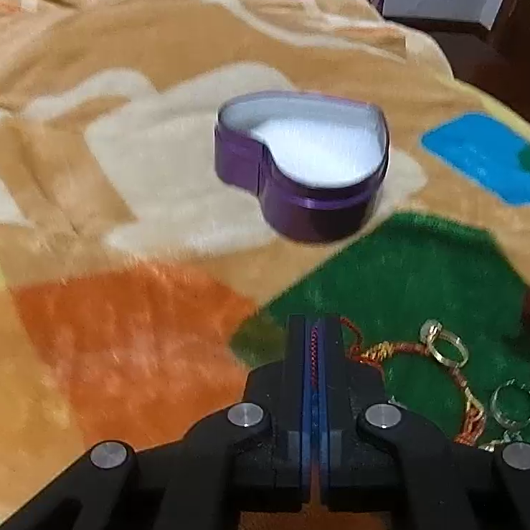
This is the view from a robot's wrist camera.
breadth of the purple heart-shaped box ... 91 millimetres.
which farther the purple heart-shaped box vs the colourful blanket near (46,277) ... The purple heart-shaped box.
